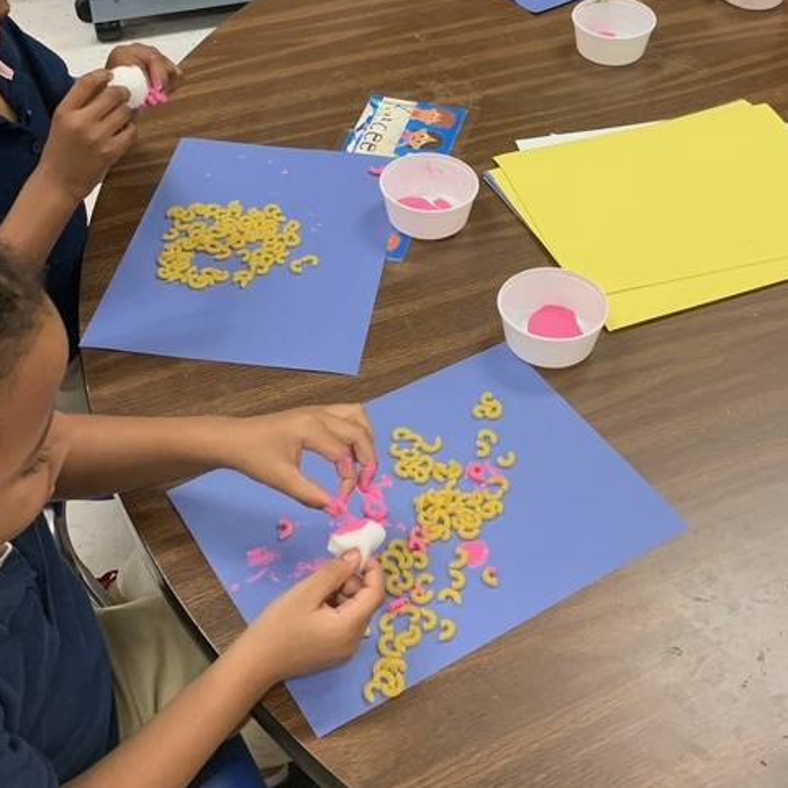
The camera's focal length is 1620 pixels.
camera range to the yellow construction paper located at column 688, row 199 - 131.1 cm
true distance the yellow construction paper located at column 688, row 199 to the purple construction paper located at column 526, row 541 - 37.8 cm
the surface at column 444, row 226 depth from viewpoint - 126.3 cm
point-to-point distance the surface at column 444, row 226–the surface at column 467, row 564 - 31.7 cm
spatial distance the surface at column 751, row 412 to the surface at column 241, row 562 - 36.6 cm
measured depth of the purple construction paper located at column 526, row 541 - 104.7 cm
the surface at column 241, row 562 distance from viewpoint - 104.2 cm
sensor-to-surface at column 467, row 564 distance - 103.3 cm
